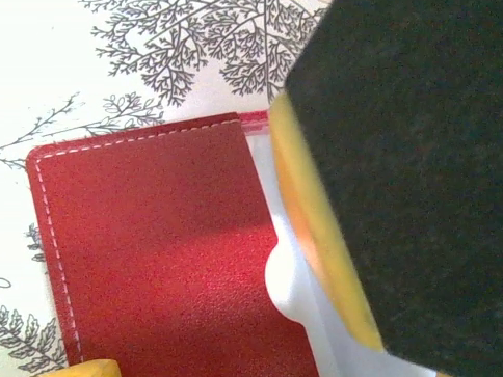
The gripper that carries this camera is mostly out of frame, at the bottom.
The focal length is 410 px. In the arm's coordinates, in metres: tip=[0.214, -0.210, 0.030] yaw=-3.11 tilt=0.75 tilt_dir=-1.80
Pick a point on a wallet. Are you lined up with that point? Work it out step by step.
Wallet: pixel (158, 233)
Going straight down, the gripper lands at: (269, 371)
Offset right in the picture: about -0.031 m
Offset up in the picture: about 0.037 m
Picture right, in the arm's axes = (cos(yaw), sin(yaw)) = (cos(-3.11), sin(-3.11)) = (-1.000, -0.032)
Picture up, in the arm's axes = (-sin(yaw), cos(yaw)) = (0.032, -1.000)
Move = offset right * picture right + offset up * picture up = -0.031 * (-1.000, -0.032) + 0.037 * (0.032, -1.000) = (0.032, -0.036) m
Target = tip + move = (0.214, -0.210) + (0.032, -0.036) = (0.246, -0.246) m
Length of the move = sqrt(0.032^2 + (-0.036)^2) = 0.048 m
Lined up (within 0.02 m)? 0.048 >= 0.02, so no
